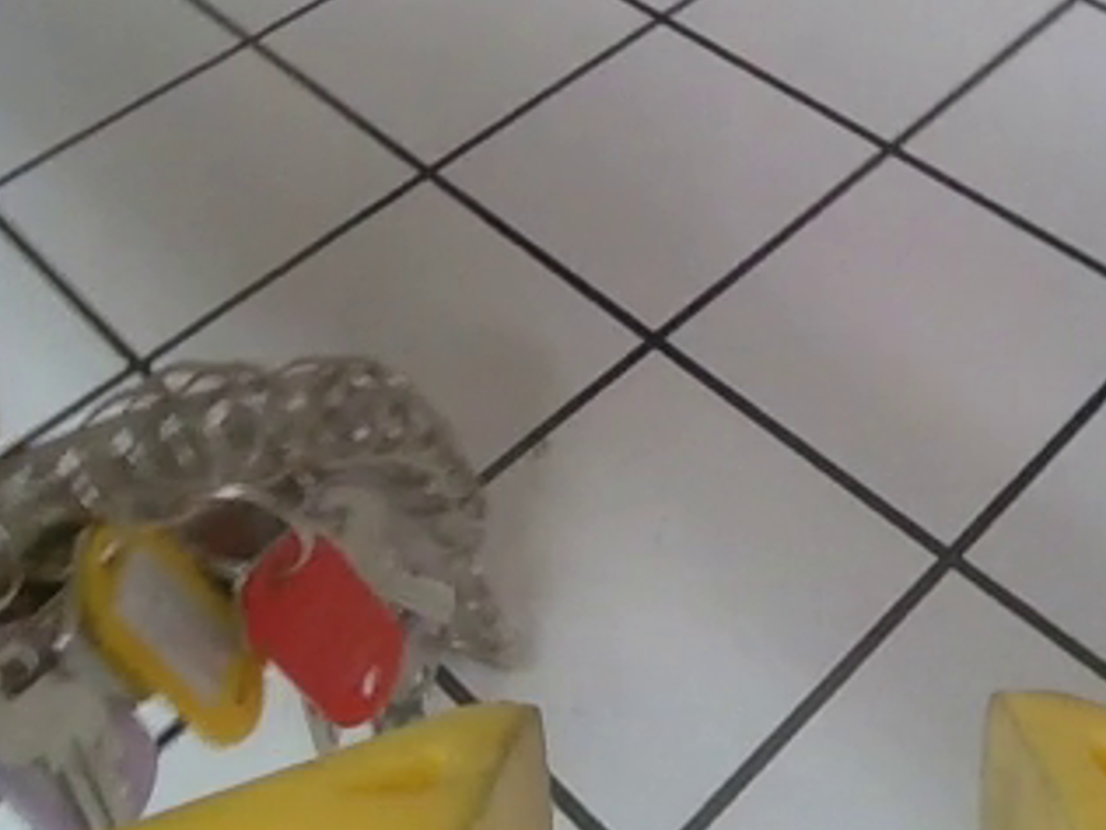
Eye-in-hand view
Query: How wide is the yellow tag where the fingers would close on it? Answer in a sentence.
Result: The true width of the yellow tag is 21 millimetres.
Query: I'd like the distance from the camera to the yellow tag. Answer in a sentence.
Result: From where the picture was taken, the yellow tag is about 220 millimetres away.
